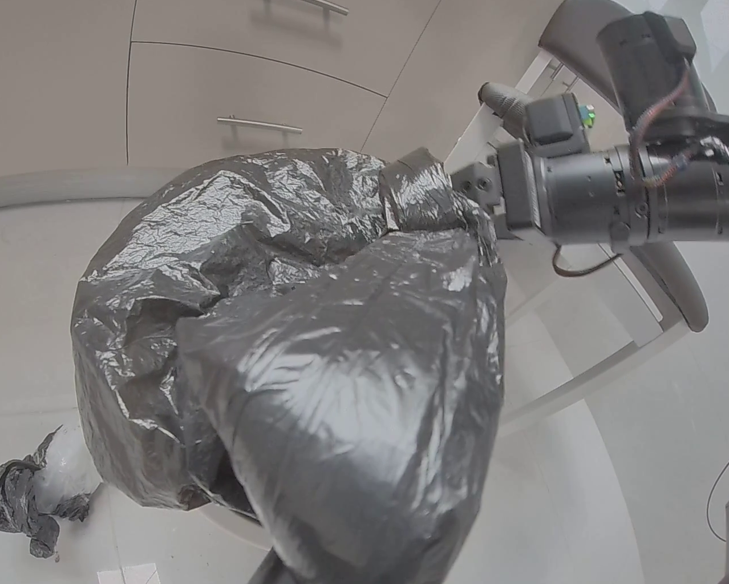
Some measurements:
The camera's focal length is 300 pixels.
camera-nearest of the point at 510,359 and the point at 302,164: The point at 302,164
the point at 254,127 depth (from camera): 18.7 inches
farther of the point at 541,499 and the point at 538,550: The point at 541,499
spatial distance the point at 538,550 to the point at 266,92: 40.6 inches
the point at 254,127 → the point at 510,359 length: 32.6 inches
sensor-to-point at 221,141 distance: 19.1 inches
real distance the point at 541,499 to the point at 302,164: 30.8 inches
